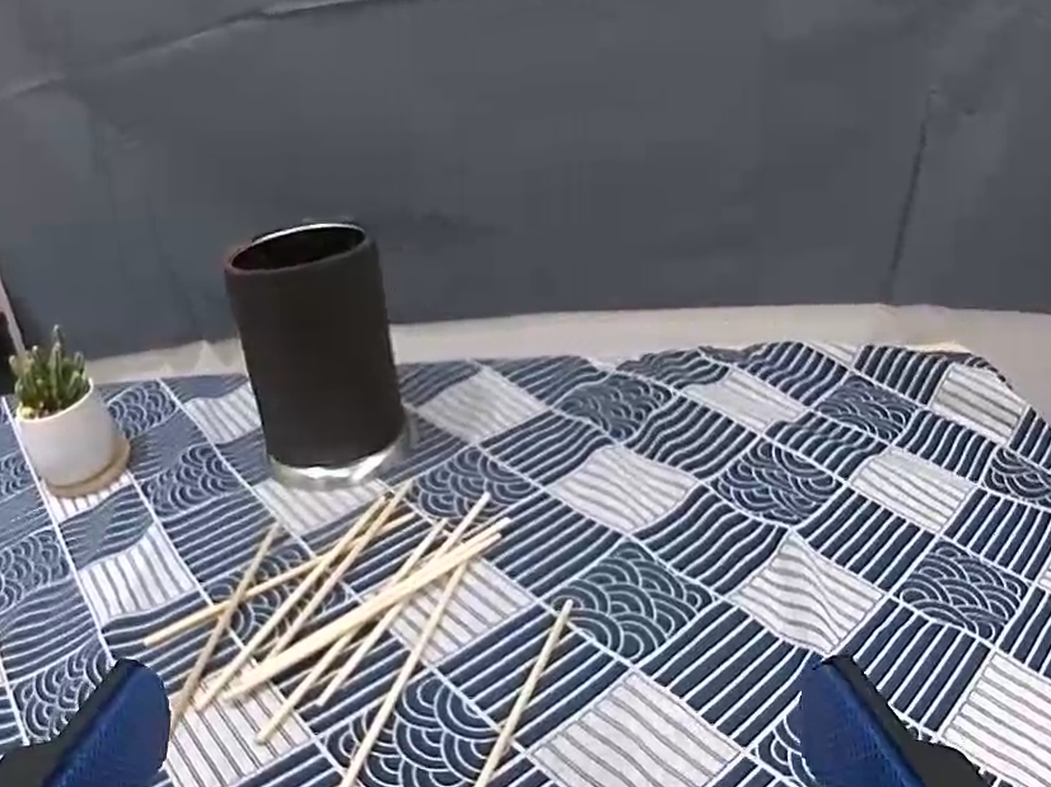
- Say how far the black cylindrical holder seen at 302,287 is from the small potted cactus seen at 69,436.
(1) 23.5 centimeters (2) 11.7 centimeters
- (1)
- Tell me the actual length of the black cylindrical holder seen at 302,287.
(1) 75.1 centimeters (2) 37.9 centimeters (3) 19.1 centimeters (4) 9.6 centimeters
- (3)
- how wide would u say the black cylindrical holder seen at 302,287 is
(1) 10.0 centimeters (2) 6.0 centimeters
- (1)
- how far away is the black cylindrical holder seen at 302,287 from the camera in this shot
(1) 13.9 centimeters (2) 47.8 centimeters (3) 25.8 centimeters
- (2)
